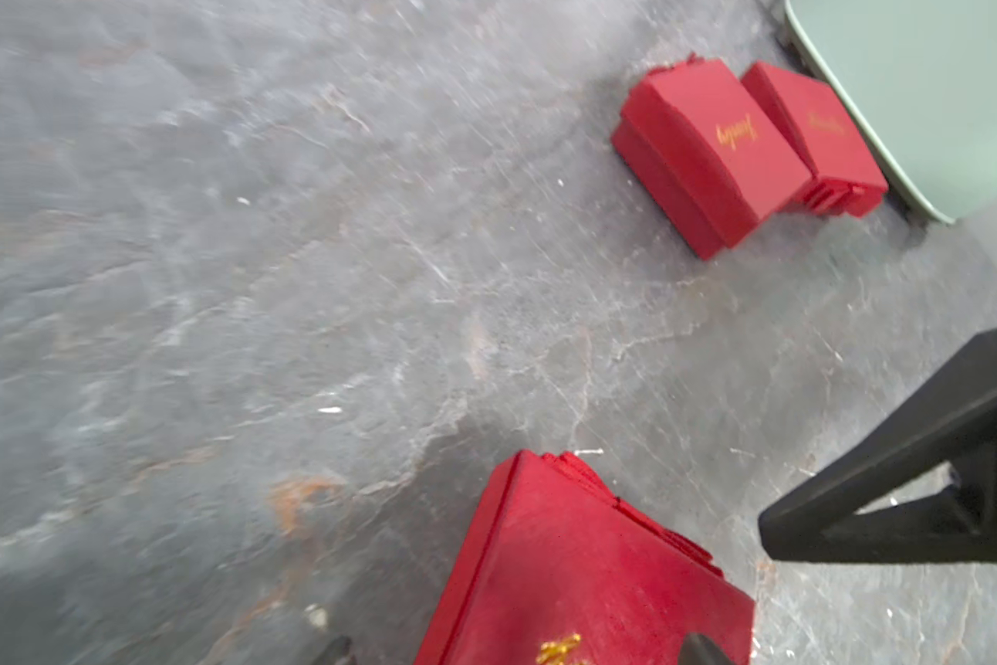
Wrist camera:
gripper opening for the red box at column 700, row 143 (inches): 3.3
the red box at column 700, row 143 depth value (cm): 24.5
